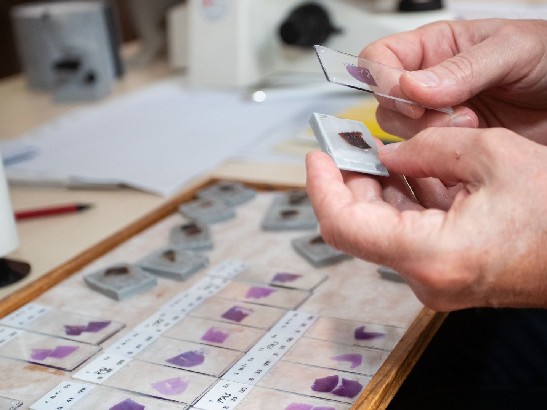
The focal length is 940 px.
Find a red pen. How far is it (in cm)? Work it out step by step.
Position in the image: (52, 211)
Edges: (15, 215), (92, 205)
Apparent size = sqrt((92 - 15)**2 + (215 - 205)**2) = 78 px
True size ~ 6.8 cm
Depth = focal length * true size / apparent size = 940 * 6.8 / 78 = 81.9 cm
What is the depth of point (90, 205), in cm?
83.8
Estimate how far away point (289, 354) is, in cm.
64.0
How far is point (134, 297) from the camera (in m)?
0.703
